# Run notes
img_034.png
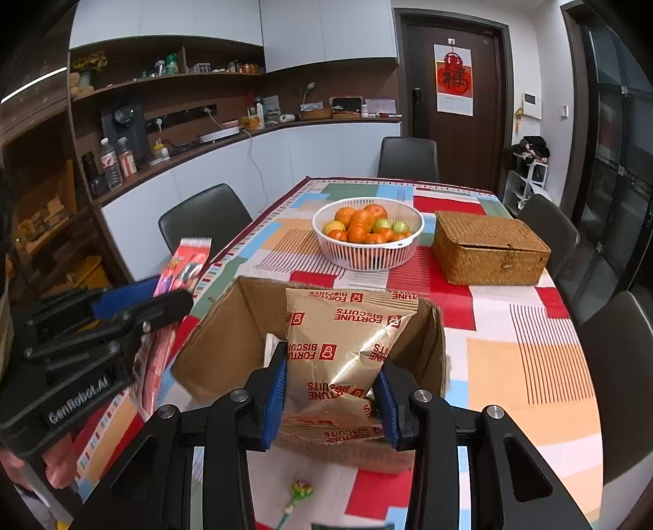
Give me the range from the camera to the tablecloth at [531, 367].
290 mm.
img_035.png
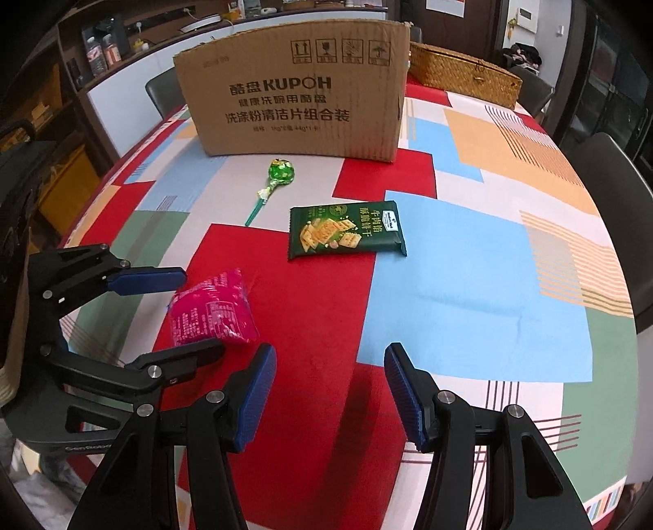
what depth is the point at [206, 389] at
140 mm.
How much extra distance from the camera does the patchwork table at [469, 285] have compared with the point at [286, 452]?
45 mm.
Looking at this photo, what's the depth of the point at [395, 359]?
104 mm.
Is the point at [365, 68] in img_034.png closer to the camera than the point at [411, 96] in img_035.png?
No.
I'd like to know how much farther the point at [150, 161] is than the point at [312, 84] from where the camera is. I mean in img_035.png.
127 mm.
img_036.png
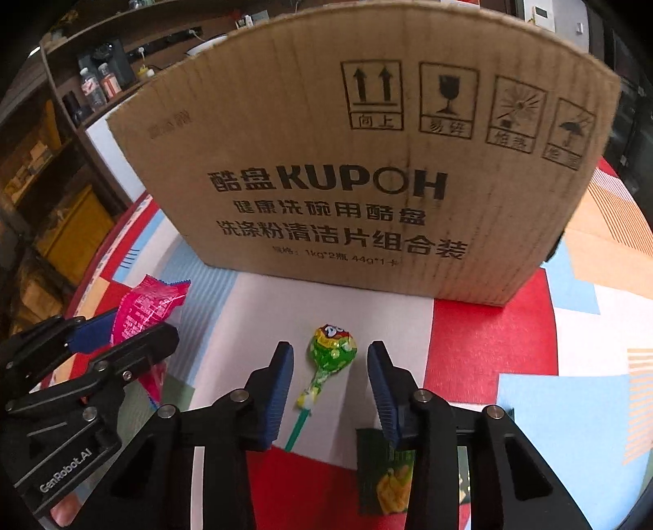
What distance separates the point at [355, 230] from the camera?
111 mm.
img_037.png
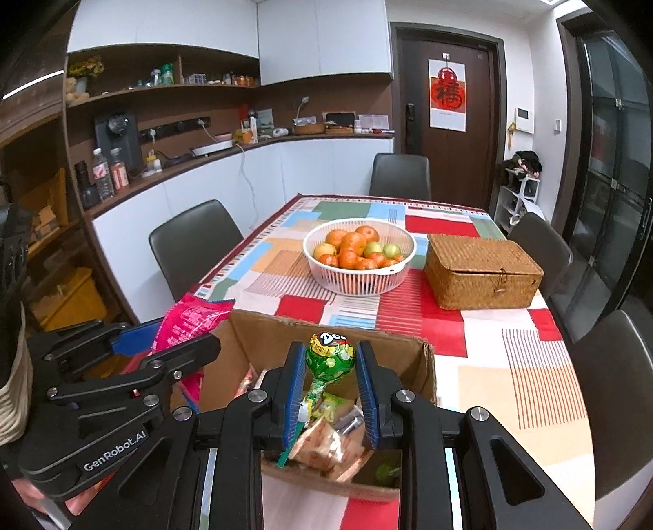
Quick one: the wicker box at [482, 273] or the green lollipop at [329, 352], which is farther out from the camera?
The wicker box.
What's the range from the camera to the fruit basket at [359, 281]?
478 mm.
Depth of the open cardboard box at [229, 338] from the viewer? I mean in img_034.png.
276 mm.
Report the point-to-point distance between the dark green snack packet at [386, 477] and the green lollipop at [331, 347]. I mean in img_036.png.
75 mm.
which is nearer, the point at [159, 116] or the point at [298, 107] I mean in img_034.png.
The point at [159, 116].
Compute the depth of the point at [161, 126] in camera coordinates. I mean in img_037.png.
1067 mm.
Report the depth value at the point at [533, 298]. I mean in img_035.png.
156 mm.
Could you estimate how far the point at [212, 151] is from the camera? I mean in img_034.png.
1087 mm.
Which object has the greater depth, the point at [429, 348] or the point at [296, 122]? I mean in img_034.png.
The point at [296, 122].
